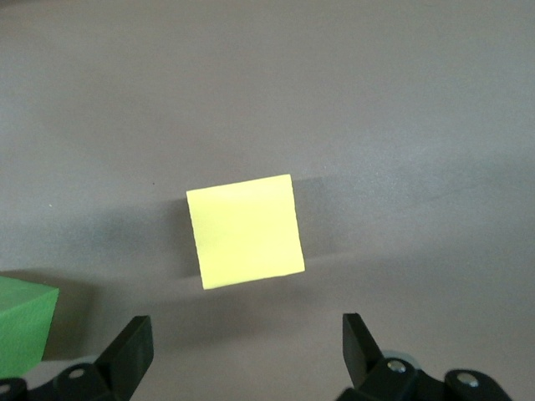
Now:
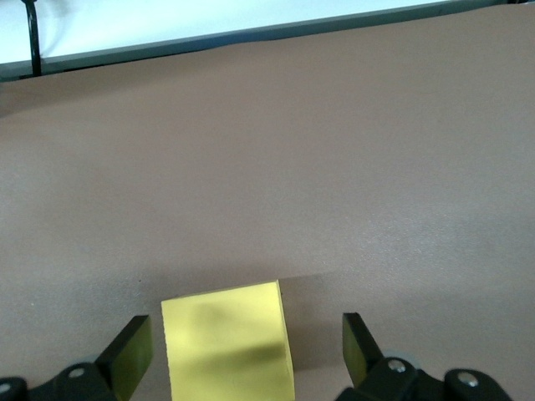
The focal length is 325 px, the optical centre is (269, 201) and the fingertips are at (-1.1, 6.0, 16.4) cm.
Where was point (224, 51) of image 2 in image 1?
out of view
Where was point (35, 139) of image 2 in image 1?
[29, 39]
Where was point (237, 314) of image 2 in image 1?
[255, 204]
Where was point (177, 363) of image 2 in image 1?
[204, 244]
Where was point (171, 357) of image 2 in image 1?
[199, 238]
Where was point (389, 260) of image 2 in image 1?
[384, 166]
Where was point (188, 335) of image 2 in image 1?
[213, 220]
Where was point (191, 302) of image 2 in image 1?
[215, 192]
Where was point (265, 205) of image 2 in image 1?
[270, 112]
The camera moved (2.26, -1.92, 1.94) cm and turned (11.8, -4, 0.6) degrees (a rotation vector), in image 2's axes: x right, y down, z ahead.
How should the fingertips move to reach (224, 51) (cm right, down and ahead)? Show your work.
Match in image 1: out of view, so can't triangulate
Depth by eye ≈ 27.3 cm
Right of the camera ≈ -3.8 cm
Down from the camera ≈ -12.8 cm
From the fingertips = (right, down, depth) - fingertips = (-3.8, -12.8, 27.3) - (-1.1, 6.0, 16.4) = (-2.7, -18.8, 10.9) cm
If I closed now, would that point be between the fingertips? no
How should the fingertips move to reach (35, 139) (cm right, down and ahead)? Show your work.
Match in image 1: (29, 39)
Lens distortion: small
Corrected for the turn = (29, 39) rotated by (-11.8, 4, -0.6) degrees = (77, 123)
Parallax in x = 77 - 35 = 42 px
Pixels from centre = 77 - 269 = -192 px
Depth = (focal length * move right - pixels from centre * move ahead) / parallax = (325 * 2.26 - (-192) * 1.94) / 42 = (734.5 - (-372.48)) / 42 = 1106.98 / 42 = 26.4 cm
Right of the camera ≈ -19.3 cm
Down from the camera ≈ -5.1 cm
From the fingertips = (right, down, depth) - fingertips = (-19.3, -5.1, 26.4) - (-1.1, 6.0, 16.4) = (-18.2, -11.1, 10.0) cm
If I closed now, would that point be between the fingertips? no
